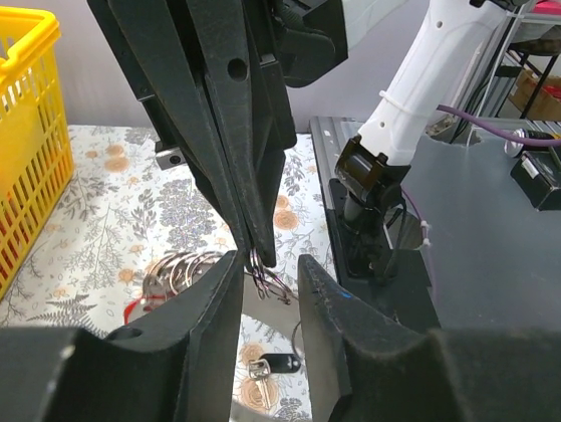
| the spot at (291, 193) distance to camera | 65.2 cm |
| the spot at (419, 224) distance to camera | 61.9 cm |
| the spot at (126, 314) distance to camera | 47.0 cm |
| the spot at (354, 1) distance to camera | 28.6 cm |
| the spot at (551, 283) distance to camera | 57.1 cm |
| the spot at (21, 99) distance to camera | 44.4 cm |
